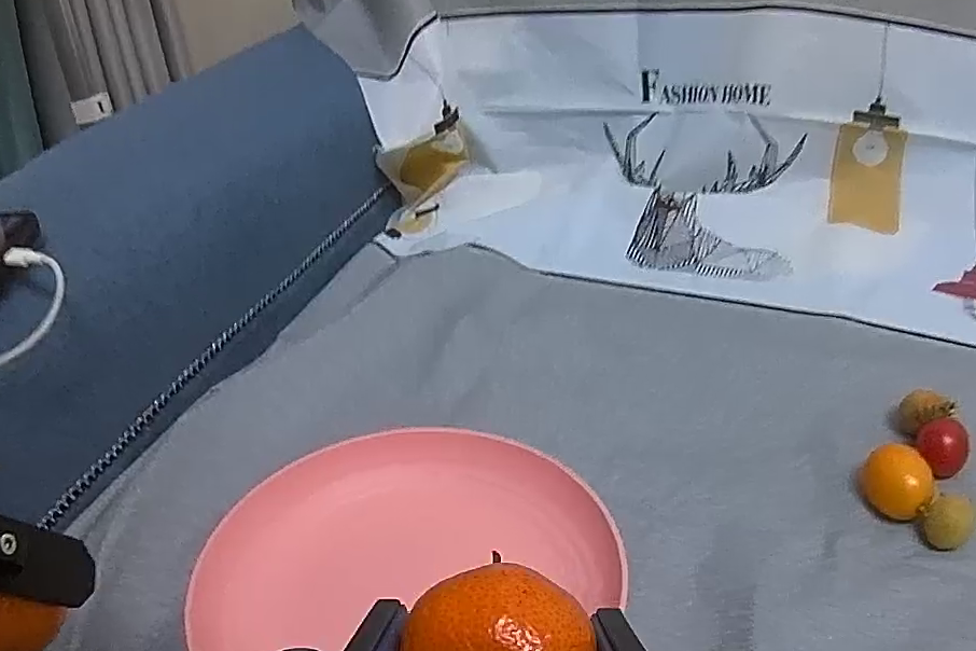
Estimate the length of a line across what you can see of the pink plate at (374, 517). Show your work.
True size: about 19.3 cm
Edge pixels: (191, 578), (599, 500)
Size in the image = sqrt((599 - 191)^2 + (578 - 500)^2) = 415 px
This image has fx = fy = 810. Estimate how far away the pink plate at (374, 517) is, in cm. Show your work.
Depth = focal length * true size / size in the image = 810 * 19.3 / 415 = 37.7 cm
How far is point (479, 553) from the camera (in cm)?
37.9
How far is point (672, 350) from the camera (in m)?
0.496
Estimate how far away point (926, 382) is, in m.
0.447
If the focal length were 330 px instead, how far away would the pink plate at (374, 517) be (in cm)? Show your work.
Depth = focal length * true size / size in the image = 330 * 19.3 / 415 = 15.3 cm
